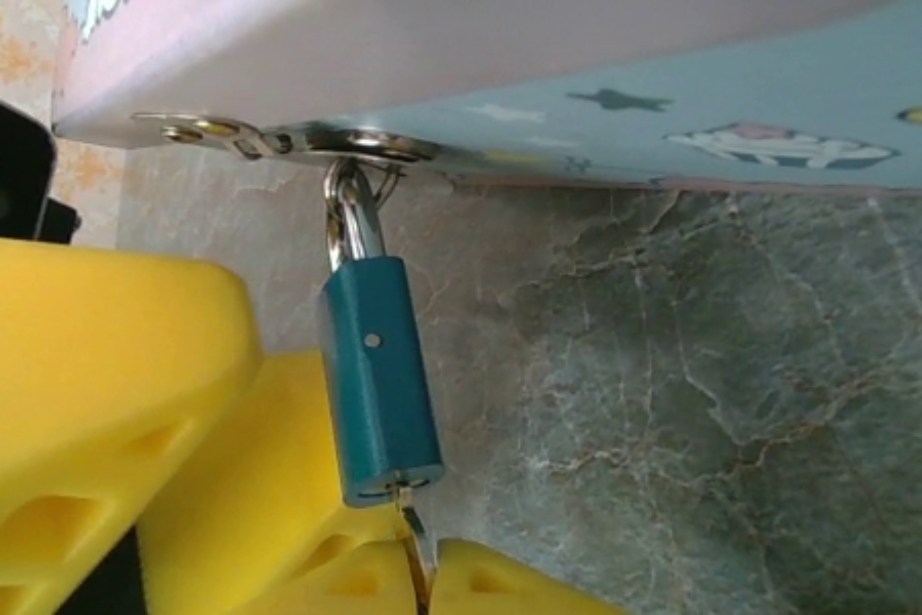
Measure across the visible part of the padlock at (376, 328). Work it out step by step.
Physical size: about 1.1 cm
Endpoints: (322, 336), (415, 323)
Size in the image = sqrt((415 - 322)^2 + (336 - 323)^2) = 94 px
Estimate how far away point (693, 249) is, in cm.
10.9
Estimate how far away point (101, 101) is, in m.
0.11
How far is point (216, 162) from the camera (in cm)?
34.1
